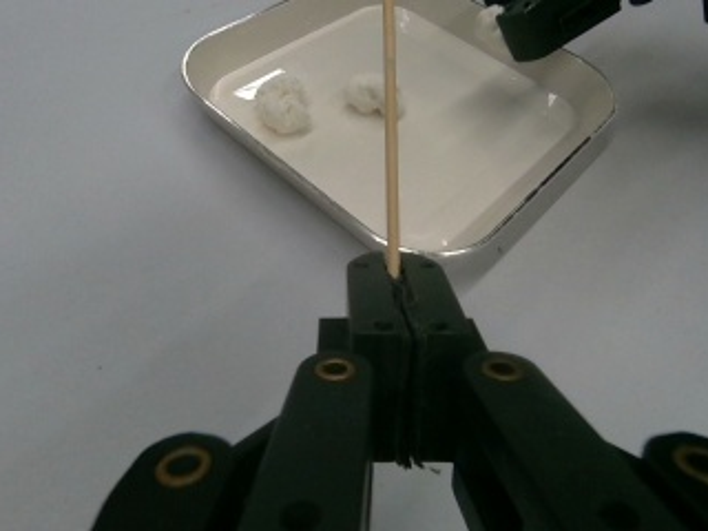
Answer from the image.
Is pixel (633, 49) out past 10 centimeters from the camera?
yep
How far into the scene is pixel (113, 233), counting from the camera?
about 16.9 centimeters
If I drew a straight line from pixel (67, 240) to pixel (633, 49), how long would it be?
about 30.0 centimeters
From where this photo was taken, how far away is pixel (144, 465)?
about 5.6 centimeters
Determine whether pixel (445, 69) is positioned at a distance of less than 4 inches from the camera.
nope
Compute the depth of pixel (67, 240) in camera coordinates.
about 16.6 centimeters
